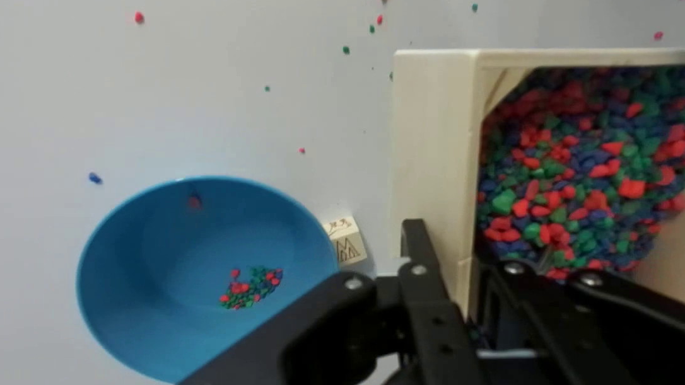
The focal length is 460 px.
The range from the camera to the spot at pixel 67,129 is 33.2 centimeters.
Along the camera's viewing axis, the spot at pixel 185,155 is 35.3 centimeters out.
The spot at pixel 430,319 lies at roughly 9.7 centimeters from the camera.
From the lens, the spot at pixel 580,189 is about 18.6 centimeters away.
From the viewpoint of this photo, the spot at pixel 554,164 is 18.3 centimeters away.
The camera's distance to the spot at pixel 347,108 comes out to 36.0 centimeters.
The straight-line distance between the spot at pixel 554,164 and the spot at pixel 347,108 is 20.2 centimeters.
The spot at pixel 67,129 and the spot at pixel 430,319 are 32.3 centimeters apart.
